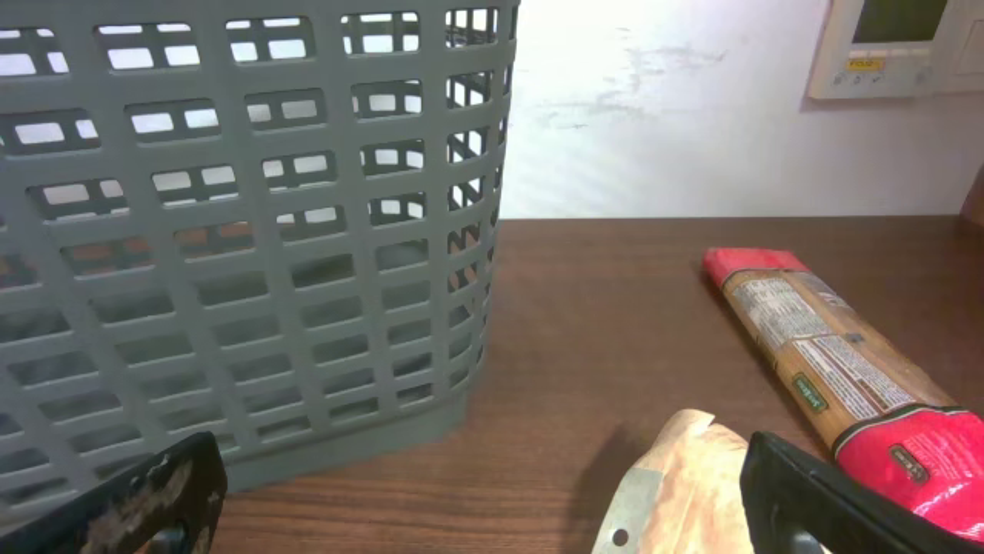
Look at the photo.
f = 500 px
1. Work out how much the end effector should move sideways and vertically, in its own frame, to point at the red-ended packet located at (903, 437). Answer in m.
0.223 m right; 0.119 m down
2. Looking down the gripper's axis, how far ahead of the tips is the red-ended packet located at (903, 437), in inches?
Roughly 5.4 in
